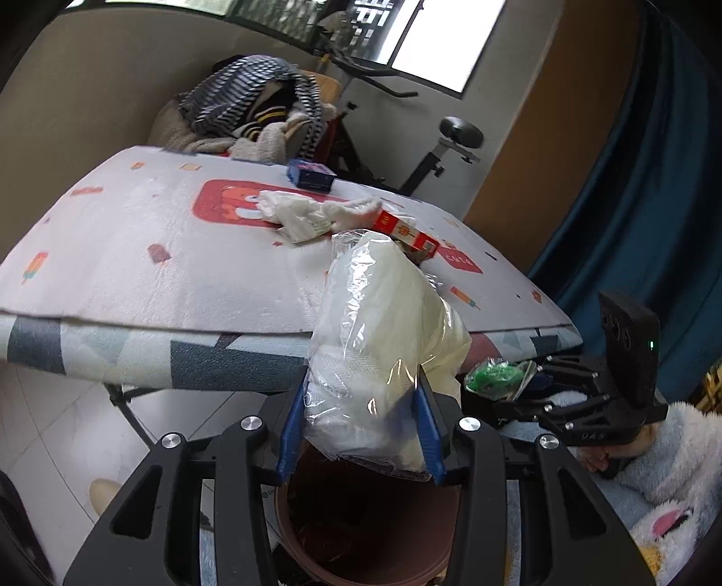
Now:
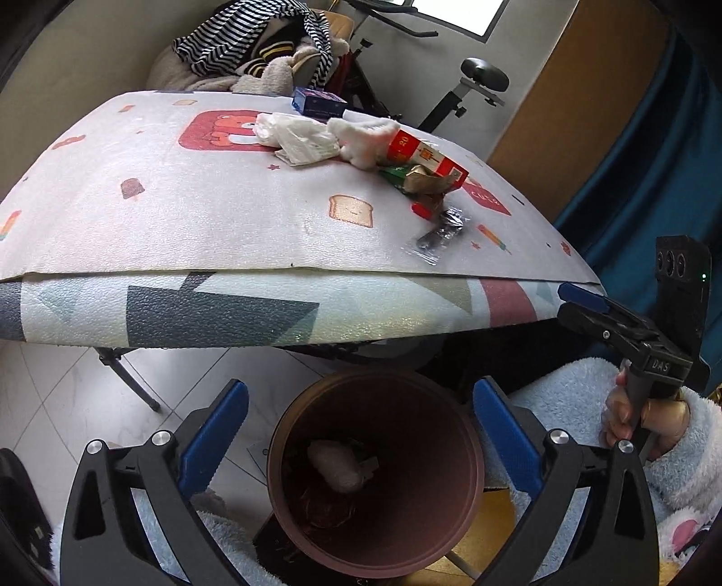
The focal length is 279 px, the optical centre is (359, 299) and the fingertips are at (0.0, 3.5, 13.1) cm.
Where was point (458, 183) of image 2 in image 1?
[431, 253]
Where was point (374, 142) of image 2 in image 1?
[361, 220]
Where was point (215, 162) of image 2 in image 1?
[228, 236]
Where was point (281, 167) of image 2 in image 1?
[284, 244]
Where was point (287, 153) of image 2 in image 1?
[289, 231]
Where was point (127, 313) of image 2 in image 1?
[171, 362]
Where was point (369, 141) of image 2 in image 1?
[357, 220]
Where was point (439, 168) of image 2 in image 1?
[415, 242]
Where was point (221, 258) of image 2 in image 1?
[245, 324]
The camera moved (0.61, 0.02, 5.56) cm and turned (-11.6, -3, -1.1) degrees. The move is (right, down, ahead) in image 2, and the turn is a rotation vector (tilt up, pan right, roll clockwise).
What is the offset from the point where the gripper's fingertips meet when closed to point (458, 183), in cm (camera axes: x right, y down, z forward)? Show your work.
Match in image 1: (431, 253)
Lens distortion: too large to triangulate
Estimated depth ≈ 27.3 cm
Right of the camera ≈ 11.0 cm
Down from the camera ≈ -12.8 cm
Offset = (right, down, depth) - fingertips = (11.0, -12.8, 27.3) - (0.0, 3.5, 13.1) = (11.0, -16.3, 14.2) cm
Would the fingertips close on that exact spot? no
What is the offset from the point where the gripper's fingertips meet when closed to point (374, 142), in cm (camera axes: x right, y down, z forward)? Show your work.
Match in image 1: (361, 220)
Lens distortion: too large to triangulate
Estimated depth ≈ 27.5 cm
Right of the camera ≈ 1.8 cm
Down from the camera ≈ -17.5 cm
Offset = (right, down, depth) - fingertips = (1.8, -17.5, 27.5) - (0.0, 3.5, 13.1) = (1.8, -21.0, 14.4) cm
Would the fingertips close on that exact spot? no
